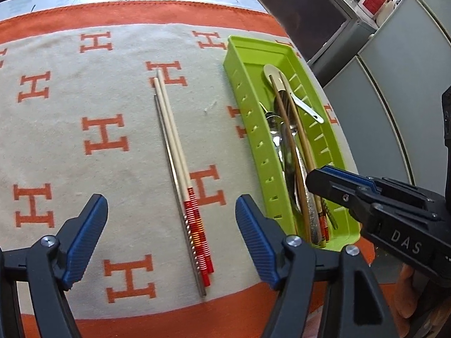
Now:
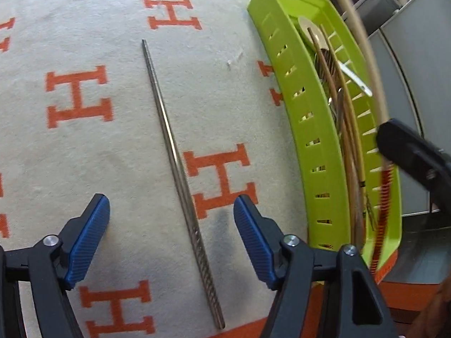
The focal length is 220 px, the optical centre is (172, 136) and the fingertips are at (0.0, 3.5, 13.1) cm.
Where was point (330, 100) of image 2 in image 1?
[274, 133]
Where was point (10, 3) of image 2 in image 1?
[43, 57]
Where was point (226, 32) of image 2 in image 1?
[204, 86]
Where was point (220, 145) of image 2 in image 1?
[198, 166]
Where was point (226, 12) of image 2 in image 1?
[206, 70]
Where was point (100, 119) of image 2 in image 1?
[121, 150]
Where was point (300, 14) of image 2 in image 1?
[267, 62]
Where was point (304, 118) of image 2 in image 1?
[259, 145]
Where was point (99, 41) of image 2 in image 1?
[116, 96]
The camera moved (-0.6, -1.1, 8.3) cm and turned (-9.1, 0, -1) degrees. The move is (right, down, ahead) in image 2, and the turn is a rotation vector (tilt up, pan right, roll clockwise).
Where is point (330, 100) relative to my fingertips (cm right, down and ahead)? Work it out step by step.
Same point in image 1: (274, 133)
Lens distortion: too large to triangulate
Depth ≈ 16.2 cm
Right of the camera ≈ 14.6 cm
Down from the camera ≈ -3.3 cm
From the fingertips = (right, down, depth) - fingertips = (14.6, -3.3, 16.2) - (0.0, 3.5, 13.1) = (14.6, -6.8, 3.1) cm
Is that point where the fingertips would close? no
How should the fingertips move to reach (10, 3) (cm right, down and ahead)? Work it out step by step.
Same point in image 1: (43, 57)
Lens distortion: too large to triangulate
Depth ≈ 15.3 cm
Right of the camera ≈ -17.4 cm
Down from the camera ≈ -14.3 cm
From the fingertips = (right, down, depth) - fingertips = (-17.4, -14.3, 15.3) - (0.0, 3.5, 13.1) = (-17.4, -17.8, 2.2) cm
Is that point where the fingertips would close? no
